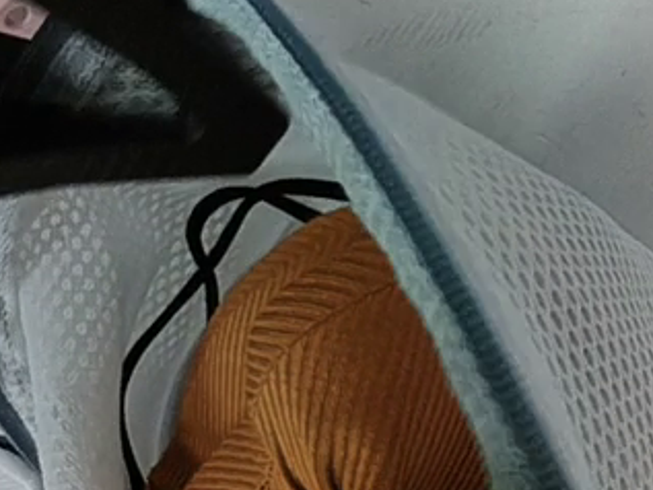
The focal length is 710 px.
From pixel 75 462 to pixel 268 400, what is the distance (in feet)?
0.180

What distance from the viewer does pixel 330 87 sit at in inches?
3.07

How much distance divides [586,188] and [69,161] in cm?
16.0

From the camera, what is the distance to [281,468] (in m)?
0.103

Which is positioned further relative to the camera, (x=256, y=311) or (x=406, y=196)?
(x=256, y=311)

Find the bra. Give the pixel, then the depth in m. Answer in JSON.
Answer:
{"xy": [291, 410], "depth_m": 0.102}

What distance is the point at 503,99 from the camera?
223 millimetres

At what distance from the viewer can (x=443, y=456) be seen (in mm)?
99

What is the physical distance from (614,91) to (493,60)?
42 millimetres

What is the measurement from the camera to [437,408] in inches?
3.96

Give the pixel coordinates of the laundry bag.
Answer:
(621, 367)

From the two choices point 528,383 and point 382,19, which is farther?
point 382,19

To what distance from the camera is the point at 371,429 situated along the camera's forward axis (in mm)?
99

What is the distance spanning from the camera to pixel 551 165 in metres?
0.214

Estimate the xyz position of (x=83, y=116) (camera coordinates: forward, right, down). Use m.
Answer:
(0.110, -0.040, -0.020)

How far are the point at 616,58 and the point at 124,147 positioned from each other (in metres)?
0.172

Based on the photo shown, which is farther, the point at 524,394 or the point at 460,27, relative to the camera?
the point at 460,27

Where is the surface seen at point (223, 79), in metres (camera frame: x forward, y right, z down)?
(0.103, -0.016, -0.025)

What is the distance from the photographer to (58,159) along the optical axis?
10.3 centimetres
